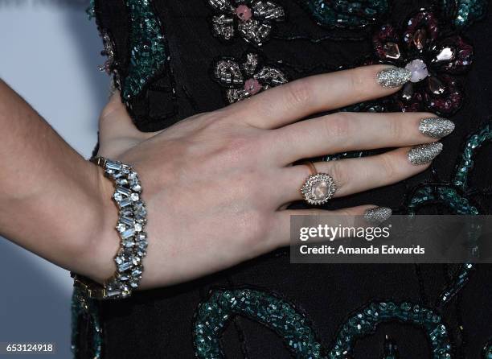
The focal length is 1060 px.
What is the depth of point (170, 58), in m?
0.553
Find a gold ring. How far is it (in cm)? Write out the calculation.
Position in the image: (317, 186)
Edge pixels: (310, 161), (322, 204)
Size in pixels = √((322 − 310)² + (204 − 161)²) = 45 px
Physical size ≈ 2.2 cm
Distance = focal length × physical size ÷ size in pixels = 1060 × 2.2 ÷ 45 = 51.8 cm
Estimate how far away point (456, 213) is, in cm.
55.2
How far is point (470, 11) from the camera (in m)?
0.545
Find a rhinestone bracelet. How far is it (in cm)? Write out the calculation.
Position in the image: (125, 232)
Edge pixels: (116, 298), (129, 166)
Size in pixels = √((129 − 116)² + (298 − 166)²) = 133 px
Physical size ≈ 6.4 cm
Distance = focal length × physical size ÷ size in pixels = 1060 × 6.4 ÷ 133 = 51.0 cm
